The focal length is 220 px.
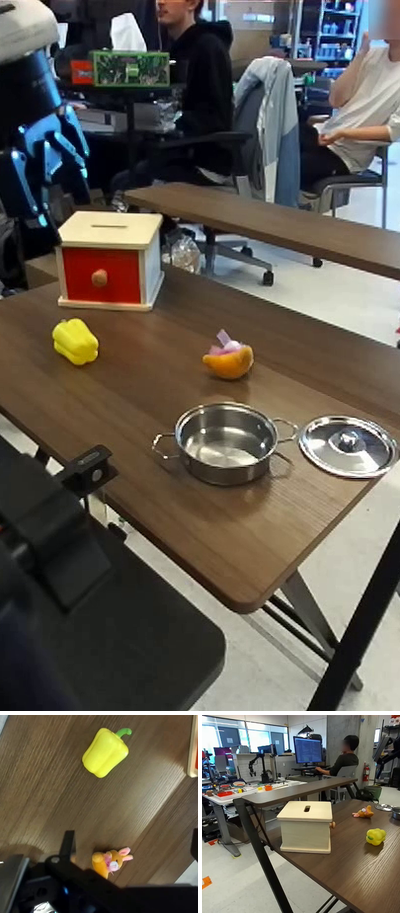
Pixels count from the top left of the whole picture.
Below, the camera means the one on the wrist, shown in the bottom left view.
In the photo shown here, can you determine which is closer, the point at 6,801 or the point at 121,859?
the point at 6,801

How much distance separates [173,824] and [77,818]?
0.186 m

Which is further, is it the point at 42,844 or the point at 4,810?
the point at 42,844

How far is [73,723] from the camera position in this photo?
0.283 metres

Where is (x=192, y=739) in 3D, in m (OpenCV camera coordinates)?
(0.141, -0.113, 0.324)

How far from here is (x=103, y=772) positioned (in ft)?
0.951

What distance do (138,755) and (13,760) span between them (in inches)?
7.07

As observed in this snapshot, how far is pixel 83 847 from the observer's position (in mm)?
390

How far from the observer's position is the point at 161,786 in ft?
1.187

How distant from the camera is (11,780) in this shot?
0.302 metres

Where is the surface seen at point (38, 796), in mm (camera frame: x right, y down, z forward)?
(-91, -26, 322)

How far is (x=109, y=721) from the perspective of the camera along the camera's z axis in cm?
29.2

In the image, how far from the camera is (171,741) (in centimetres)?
32.6

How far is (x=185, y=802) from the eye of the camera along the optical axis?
0.391 metres

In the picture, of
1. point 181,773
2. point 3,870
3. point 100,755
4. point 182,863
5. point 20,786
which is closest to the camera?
point 3,870

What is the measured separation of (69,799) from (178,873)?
31.4 centimetres

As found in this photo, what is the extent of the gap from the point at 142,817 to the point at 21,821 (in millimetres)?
206
